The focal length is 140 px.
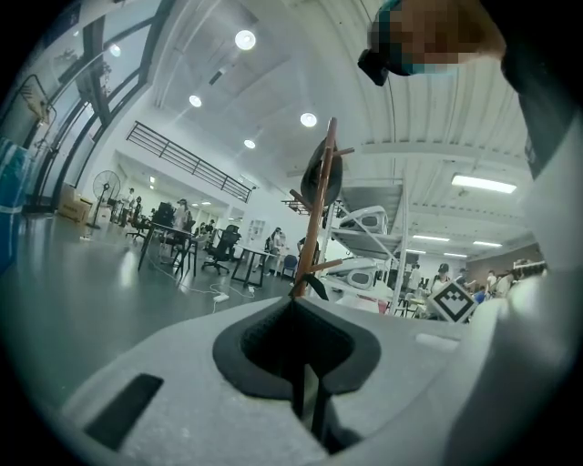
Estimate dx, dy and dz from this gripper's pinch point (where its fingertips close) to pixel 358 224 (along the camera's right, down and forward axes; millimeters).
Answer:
(507, -98, 883)

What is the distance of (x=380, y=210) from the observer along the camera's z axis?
0.944 metres

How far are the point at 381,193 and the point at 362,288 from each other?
32.63 inches

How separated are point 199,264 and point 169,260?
2.295ft

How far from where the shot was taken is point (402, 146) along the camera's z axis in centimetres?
139.7

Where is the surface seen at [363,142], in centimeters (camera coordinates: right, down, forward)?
(106.4, -128.9, 167.9)

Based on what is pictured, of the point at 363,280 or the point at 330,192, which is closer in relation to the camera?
the point at 330,192

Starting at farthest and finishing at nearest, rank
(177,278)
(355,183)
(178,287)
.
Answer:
(177,278) → (178,287) → (355,183)

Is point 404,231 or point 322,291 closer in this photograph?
point 322,291

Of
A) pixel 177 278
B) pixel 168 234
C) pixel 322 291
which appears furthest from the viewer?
pixel 168 234

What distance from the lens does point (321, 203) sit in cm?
39.1

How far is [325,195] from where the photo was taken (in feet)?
1.332

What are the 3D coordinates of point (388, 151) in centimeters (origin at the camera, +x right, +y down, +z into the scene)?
(134.0, -108.8, 151.3)

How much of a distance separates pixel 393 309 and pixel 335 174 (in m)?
0.903

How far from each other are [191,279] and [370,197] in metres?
2.779

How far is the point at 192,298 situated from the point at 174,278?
0.668 metres

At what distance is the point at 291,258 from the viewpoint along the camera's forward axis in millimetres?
4323

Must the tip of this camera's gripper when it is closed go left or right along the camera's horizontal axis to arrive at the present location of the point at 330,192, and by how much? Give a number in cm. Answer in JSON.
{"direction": "right", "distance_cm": 11.4}

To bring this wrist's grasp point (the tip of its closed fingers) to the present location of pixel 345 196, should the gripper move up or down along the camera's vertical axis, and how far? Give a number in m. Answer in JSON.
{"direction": "up", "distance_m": 0.408}

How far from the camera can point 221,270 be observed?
302.4 centimetres

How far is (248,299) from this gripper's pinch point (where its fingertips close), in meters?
2.192

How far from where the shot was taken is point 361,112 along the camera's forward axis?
123.9cm

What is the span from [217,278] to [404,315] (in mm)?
4309

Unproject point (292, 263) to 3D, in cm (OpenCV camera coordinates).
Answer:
(5.2, 105.1, 425.2)

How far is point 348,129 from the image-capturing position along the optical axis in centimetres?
150.7

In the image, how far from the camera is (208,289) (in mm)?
1817

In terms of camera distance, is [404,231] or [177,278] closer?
[404,231]
